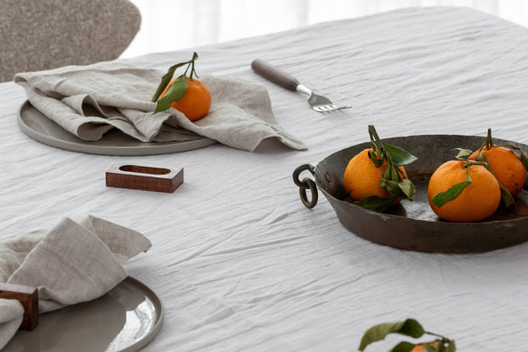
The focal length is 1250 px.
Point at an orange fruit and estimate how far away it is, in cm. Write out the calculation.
Position in the image: (469, 197)
Edges: (429, 181), (499, 203)
Size in the image = √((499 - 429)² + (203 - 181)²) = 73 px
True size ≈ 6.5 cm
Depth = focal length · true size / size in the image = 1250 · 6.5 / 73 = 111.3 cm
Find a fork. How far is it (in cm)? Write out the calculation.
Position in the image: (293, 86)
Edges: (252, 62), (350, 107)
Size in the image = √((350 - 252)² + (107 - 62)²) = 108 px
True size ≈ 13.4 cm
Depth = focal length · true size / size in the image = 1250 · 13.4 / 108 = 155.1 cm
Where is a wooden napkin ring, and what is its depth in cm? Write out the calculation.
Position in the image: (144, 177)
Edges: (105, 176), (182, 179)
Size in the image = √((182 - 105)² + (179 - 176)²) = 77 px
True size ≈ 7.7 cm
Depth = focal length · true size / size in the image = 1250 · 7.7 / 77 = 125.0 cm
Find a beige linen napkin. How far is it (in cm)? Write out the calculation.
Position in the image: (134, 106)
Edges: (14, 80), (301, 141)
Size in the image = √((301 - 14)² + (141 - 80)²) = 293 px
True size ≈ 33.1 cm
Depth = focal length · true size / size in the image = 1250 · 33.1 / 293 = 141.2 cm
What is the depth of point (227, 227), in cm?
118.0
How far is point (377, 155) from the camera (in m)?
1.16
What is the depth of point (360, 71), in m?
1.61
